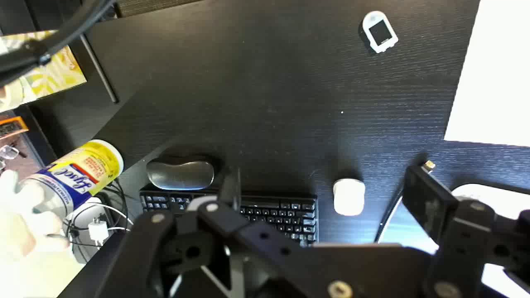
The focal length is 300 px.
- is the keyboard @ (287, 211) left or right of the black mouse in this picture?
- right
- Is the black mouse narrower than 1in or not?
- no
